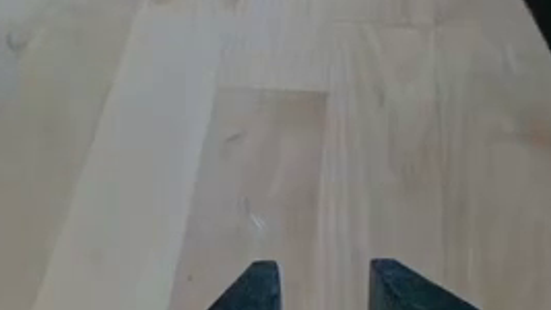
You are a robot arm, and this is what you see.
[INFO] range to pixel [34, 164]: 26.5 cm.
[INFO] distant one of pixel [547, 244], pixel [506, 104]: Pixel [506, 104].
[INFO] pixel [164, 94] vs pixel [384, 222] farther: Pixel [164, 94].
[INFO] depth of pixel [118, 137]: 27.4 cm.
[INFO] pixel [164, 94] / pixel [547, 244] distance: 16.4 cm.
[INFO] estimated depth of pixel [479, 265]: 23.5 cm.
